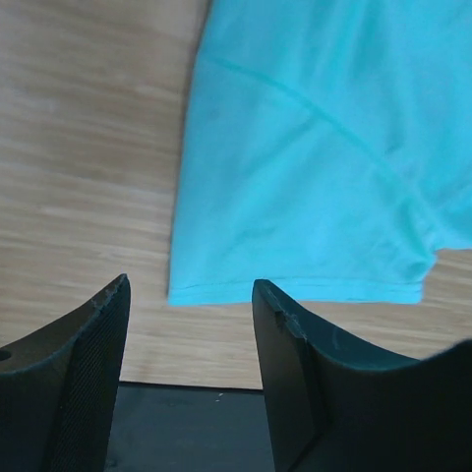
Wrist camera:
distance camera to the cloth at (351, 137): 196 millimeters
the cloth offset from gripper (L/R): Right by 80 millimeters
